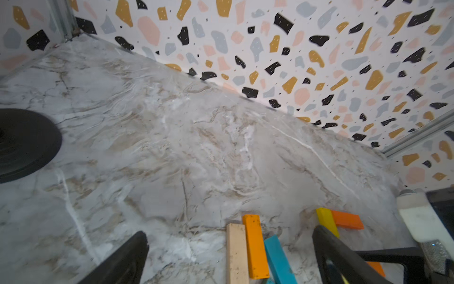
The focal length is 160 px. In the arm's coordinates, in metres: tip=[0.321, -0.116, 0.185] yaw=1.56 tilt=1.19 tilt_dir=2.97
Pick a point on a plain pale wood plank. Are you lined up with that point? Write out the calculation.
Plain pale wood plank: pixel (237, 249)
Where the gripper would land if lowered vertically: (178, 266)
Offset right in the image ≈ 0.084 m
Offset up in the image ≈ 0.022 m
Image right, in the arm's axes = (cos(yaw), sin(yaw)) = (cos(1.56), sin(1.56)) = (0.011, 1.000)
Image up, in the arm's axes = (-sin(yaw), cos(yaw)) = (-1.000, 0.011)
Move = offset right × image right + offset up × image up = 0.084 × (0.011, 1.000) + 0.022 × (-1.000, 0.011) = (-0.021, 0.084) m
Goal = tip + move = (0.321, -0.116) + (-0.021, 0.084) = (0.300, -0.032) m
Distance to move = √((-0.021)² + 0.084²) = 0.087 m
Lined up (within 0.02 m)? 0.087 ≥ 0.02, so no
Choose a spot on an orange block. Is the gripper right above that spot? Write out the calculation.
Orange block: pixel (259, 272)
Where the gripper would land if lowered vertically: (178, 266)
Offset right in the image ≈ 0.119 m
Offset up in the image ≈ -0.006 m
Image right, in the arm's axes = (cos(yaw), sin(yaw)) = (cos(1.56), sin(1.56)) = (0.011, 1.000)
Image up, in the arm's axes = (-sin(yaw), cos(yaw)) = (-1.000, 0.011)
Move = offset right × image right + offset up × image up = 0.119 × (0.011, 1.000) + (-0.006) × (-1.000, 0.011) = (0.007, 0.119) m
Goal = tip + move = (0.321, -0.116) + (0.007, 0.119) = (0.328, 0.003) m
Distance to move = √(0.007² + 0.119²) = 0.119 m
Lined up (within 0.02 m)? 0.119 ≥ 0.02, so no
